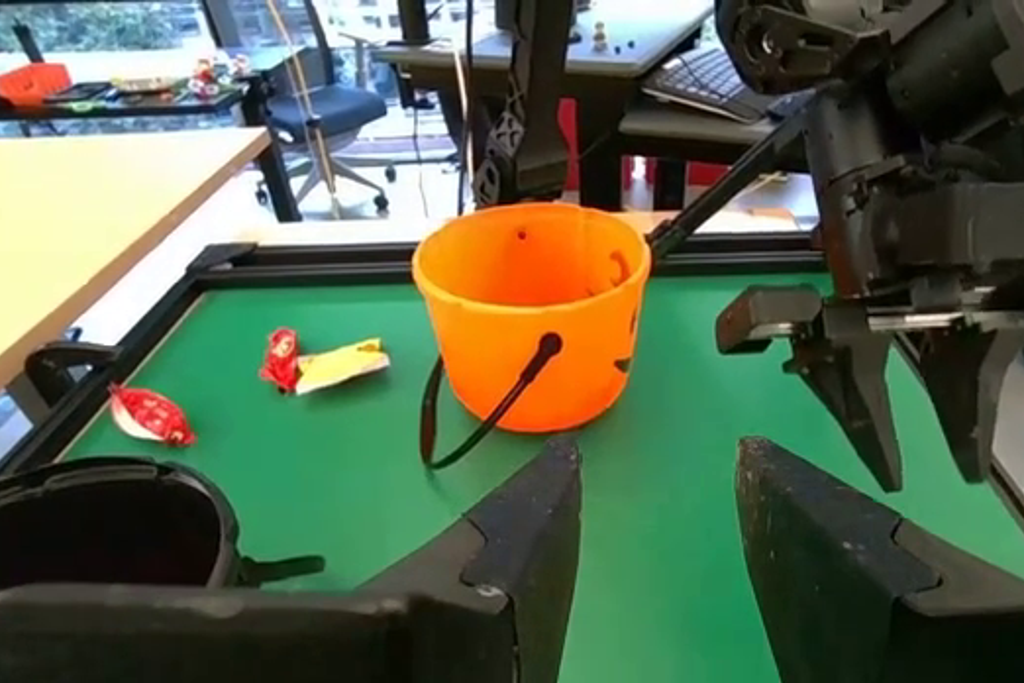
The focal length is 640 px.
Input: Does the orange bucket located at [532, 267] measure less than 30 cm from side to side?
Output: yes
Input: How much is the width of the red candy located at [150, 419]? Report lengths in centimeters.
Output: The red candy located at [150, 419] measures 3.9 cm across.
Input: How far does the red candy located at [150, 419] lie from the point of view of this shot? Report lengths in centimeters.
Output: The picture puts the red candy located at [150, 419] at a depth of 51.0 cm.
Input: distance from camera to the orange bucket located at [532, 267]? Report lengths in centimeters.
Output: The range from the camera to the orange bucket located at [532, 267] is 57.3 cm.
